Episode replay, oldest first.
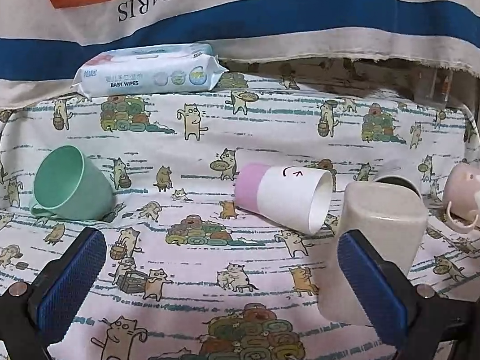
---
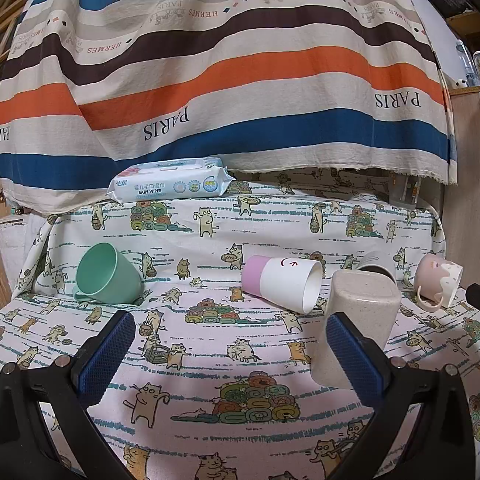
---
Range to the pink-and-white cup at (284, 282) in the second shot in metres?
About 0.298 m
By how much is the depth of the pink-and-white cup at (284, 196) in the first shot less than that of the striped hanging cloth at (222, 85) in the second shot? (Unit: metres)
0.057 m
